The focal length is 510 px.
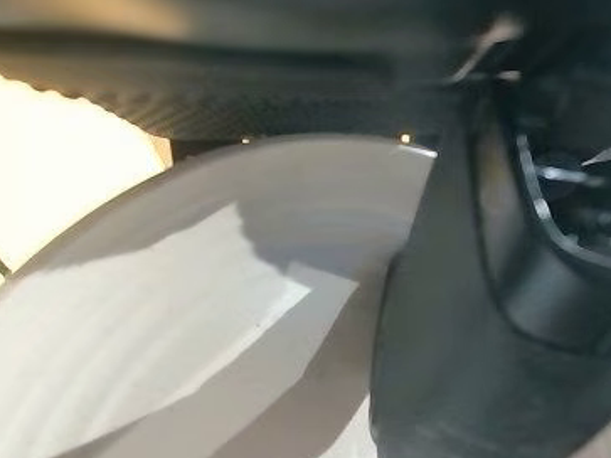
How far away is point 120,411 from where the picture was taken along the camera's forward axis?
116 mm

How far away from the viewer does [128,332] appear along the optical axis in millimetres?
105

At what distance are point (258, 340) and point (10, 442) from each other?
5.0 centimetres

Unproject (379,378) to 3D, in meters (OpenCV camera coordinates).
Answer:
(0.015, 0.030, 0.099)

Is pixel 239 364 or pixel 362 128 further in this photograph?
pixel 239 364

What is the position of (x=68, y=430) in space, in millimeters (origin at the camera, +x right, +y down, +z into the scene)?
(-50, 43, 111)

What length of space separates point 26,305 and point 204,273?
31mm

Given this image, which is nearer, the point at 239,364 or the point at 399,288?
the point at 399,288

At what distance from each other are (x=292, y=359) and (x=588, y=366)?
6.9 centimetres

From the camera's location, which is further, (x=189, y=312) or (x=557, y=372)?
(x=189, y=312)

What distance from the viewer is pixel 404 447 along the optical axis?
98 millimetres

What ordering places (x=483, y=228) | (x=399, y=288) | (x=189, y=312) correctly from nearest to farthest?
(x=483, y=228) → (x=399, y=288) → (x=189, y=312)

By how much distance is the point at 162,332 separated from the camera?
0.365 feet

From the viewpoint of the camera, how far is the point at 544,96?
0.059 metres

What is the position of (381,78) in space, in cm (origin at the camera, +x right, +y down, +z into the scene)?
(1.0, -1.9, 6.6)

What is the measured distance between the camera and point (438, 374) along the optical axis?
0.250ft

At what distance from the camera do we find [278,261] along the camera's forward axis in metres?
0.108

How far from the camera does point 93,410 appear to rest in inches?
4.41

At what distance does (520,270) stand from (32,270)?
77mm

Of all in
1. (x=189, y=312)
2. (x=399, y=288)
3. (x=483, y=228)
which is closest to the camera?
(x=483, y=228)

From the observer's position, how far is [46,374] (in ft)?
0.318

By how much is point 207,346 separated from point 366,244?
0.141 ft

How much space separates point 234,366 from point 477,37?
0.086 metres
